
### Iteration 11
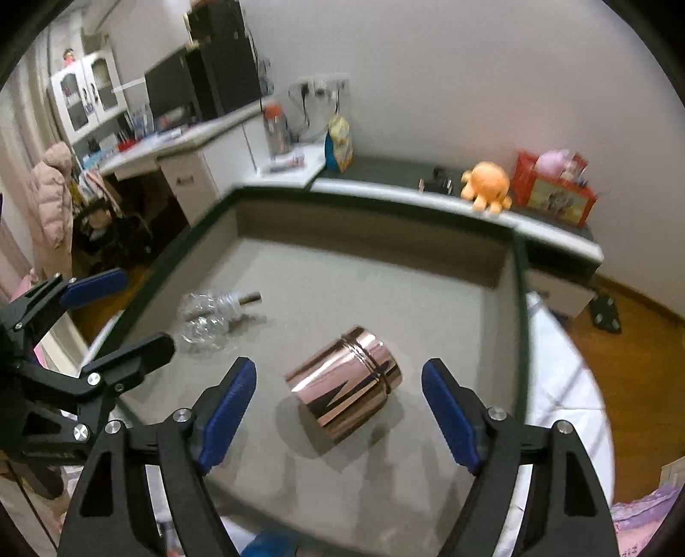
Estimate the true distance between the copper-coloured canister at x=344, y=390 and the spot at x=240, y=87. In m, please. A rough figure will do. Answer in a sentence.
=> Going straight from the copper-coloured canister at x=344, y=390 to the spot at x=240, y=87 covers 1.20 m.

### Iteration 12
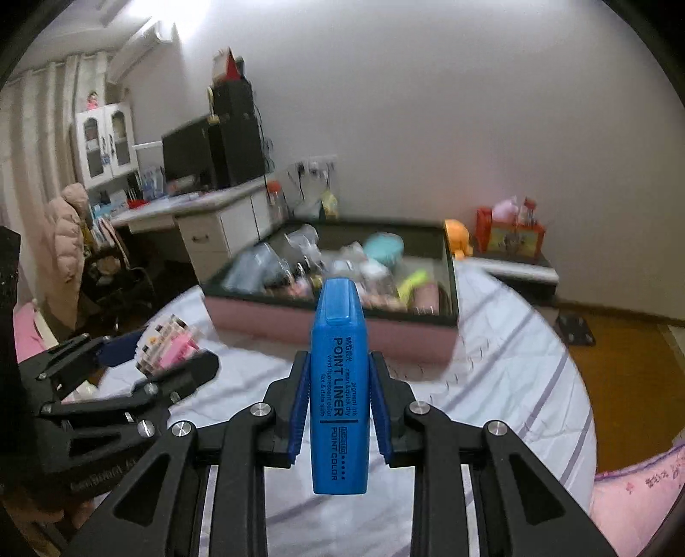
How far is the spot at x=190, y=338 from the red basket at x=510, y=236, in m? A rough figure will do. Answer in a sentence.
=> The red basket at x=510, y=236 lies at a distance from the spot at x=190, y=338 of about 1.23 m.
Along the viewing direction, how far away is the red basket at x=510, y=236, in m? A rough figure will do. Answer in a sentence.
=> In this image, the depth of the red basket at x=510, y=236 is roughly 0.97 m.
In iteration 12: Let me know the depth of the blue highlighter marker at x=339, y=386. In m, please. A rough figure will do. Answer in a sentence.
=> The blue highlighter marker at x=339, y=386 has a depth from the camera of 0.10 m.
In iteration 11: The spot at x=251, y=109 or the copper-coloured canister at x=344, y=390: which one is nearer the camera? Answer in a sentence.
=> Looking at the spot at x=251, y=109 and the copper-coloured canister at x=344, y=390, the camera sits closer to the copper-coloured canister at x=344, y=390.
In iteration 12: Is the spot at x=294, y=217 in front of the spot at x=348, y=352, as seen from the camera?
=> No
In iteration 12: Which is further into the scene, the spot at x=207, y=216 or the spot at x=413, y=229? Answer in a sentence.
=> From the camera's viewpoint, the farther of the spot at x=207, y=216 and the spot at x=413, y=229 is the spot at x=207, y=216.
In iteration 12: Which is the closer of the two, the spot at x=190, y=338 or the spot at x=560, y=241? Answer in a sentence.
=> Of the spot at x=190, y=338 and the spot at x=560, y=241, the one in front from the camera's view is the spot at x=190, y=338.
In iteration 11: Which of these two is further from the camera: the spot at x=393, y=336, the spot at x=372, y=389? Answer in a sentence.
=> Of the spot at x=393, y=336 and the spot at x=372, y=389, the more remote from the camera is the spot at x=393, y=336.
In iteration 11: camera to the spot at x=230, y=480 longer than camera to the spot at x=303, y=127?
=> No
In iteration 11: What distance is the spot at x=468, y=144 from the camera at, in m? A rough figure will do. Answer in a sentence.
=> The camera sees the spot at x=468, y=144 at a depth of 0.85 m.
